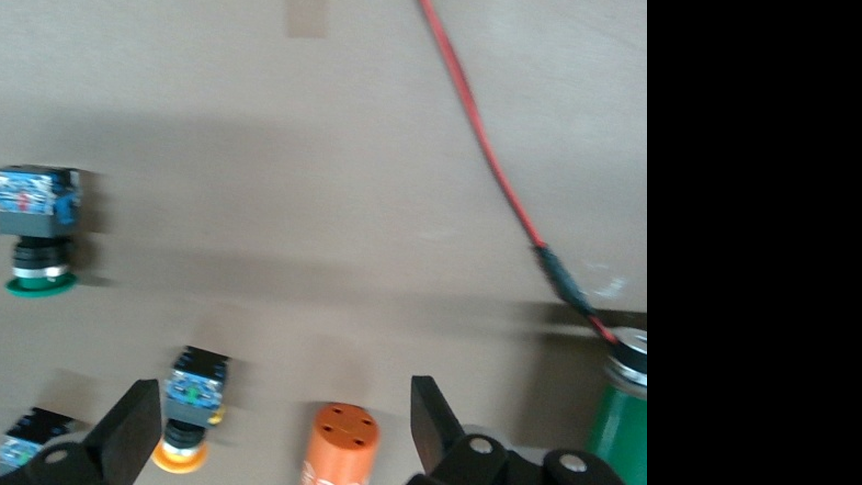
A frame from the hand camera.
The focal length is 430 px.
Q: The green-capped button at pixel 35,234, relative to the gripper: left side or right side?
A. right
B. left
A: B. left
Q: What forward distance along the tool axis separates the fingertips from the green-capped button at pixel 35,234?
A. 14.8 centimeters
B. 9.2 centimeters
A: B. 9.2 centimeters
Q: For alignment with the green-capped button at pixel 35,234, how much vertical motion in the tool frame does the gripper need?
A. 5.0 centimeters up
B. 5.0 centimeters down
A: A. 5.0 centimeters up
